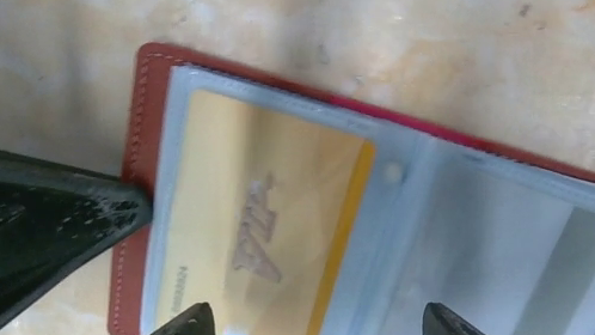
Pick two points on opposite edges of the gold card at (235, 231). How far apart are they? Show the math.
Actual size ≈ 5.8 cm
Edges: (170, 211), (338, 264)
Apparent size = sqrt((338 - 170)^2 + (264 - 211)^2) = 176 px
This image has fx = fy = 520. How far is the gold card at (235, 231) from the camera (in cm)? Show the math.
Depth = focal length * actual size / apparent size = 520 * 5.8 / 176 = 17.1 cm
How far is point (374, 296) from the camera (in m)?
0.166
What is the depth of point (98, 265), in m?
0.185
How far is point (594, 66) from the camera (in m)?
0.132
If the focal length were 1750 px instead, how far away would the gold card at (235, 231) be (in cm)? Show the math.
Depth = focal length * actual size / apparent size = 1750 * 5.8 / 176 = 57.7 cm
